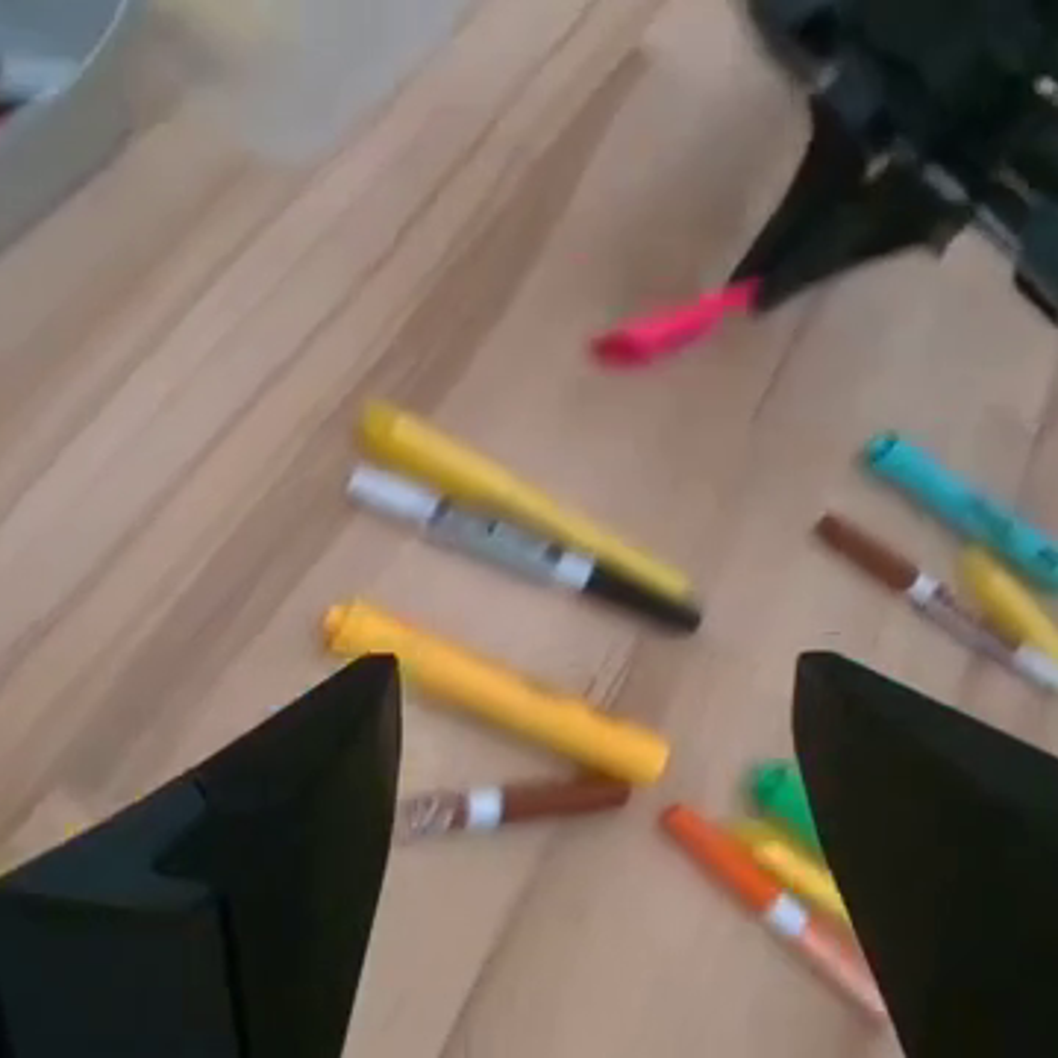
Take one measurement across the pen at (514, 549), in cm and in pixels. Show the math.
Real span ≈ 13.6 cm
Edge pixels: (350, 479), (696, 627)
Apparent span = √((696 − 350)² + (627 − 479)²) = 376 px
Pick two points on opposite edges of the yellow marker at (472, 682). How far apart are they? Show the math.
Real span ≈ 12.2 cm
Edge pixels: (325, 617), (663, 767)
Apparent span = √((663 − 325)² + (767 − 617)²) = 370 px
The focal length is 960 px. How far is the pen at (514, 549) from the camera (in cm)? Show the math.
Distance = focal length × real span ÷ apparent span = 960 × 13.6 ÷ 376 = 34.7 cm
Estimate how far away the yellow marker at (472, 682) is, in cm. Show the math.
Distance = focal length × real span ÷ apparent span = 960 × 12.2 ÷ 370 = 31.7 cm
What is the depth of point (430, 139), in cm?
39.6
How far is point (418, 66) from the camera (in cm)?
40.7
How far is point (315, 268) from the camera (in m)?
0.353
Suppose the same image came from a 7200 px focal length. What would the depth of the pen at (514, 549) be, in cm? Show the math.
Distance = focal length × real span ÷ apparent span = 7200 × 13.6 ÷ 376 = 260.4 cm
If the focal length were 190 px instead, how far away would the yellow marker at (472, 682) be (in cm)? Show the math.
Distance = focal length × real span ÷ apparent span = 190 × 12.2 ÷ 370 = 6.3 cm
